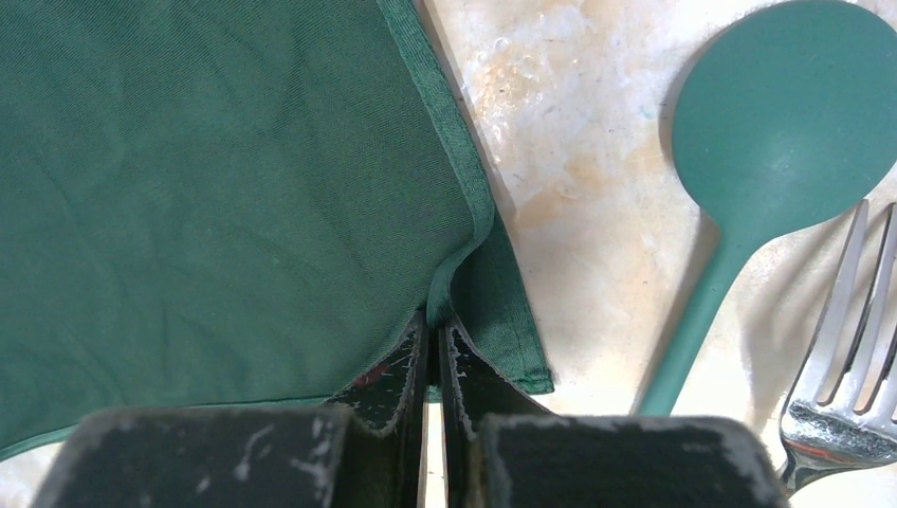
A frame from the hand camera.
The gripper's remaining advance to be level with the cloth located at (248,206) is 4 centimetres.
For the fingers to line up with the teal tapered handle, the hand should shift 7 centimetres to the right.
